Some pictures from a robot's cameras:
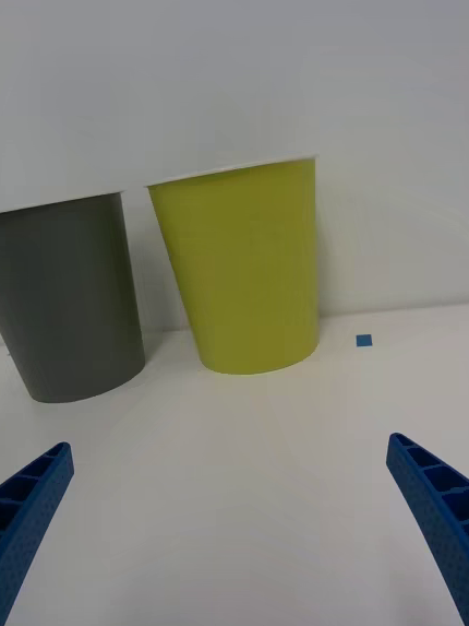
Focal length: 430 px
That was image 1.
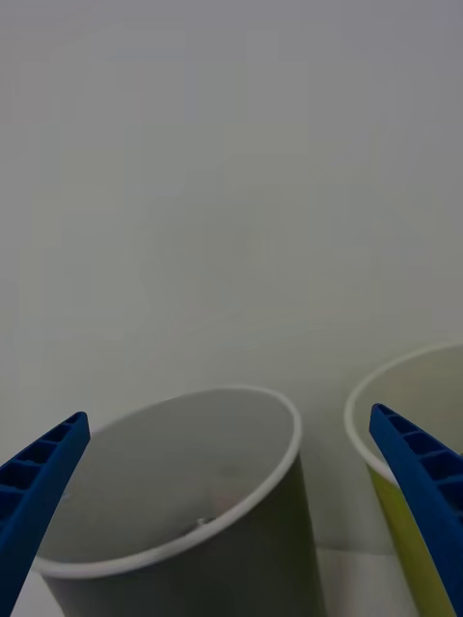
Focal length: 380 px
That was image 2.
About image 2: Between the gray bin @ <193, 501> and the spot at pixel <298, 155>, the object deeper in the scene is the gray bin @ <193, 501>.
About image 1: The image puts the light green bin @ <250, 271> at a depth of 46.1 cm.
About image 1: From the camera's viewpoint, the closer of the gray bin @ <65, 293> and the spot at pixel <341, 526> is the spot at pixel <341, 526>.
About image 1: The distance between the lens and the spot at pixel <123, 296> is 52.9 cm.
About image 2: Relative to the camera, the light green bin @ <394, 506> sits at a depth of 19.8 cm.
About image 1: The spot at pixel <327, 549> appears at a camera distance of 25.5 cm.
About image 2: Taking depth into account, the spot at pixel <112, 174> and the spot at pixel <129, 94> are 7.7 cm apart.
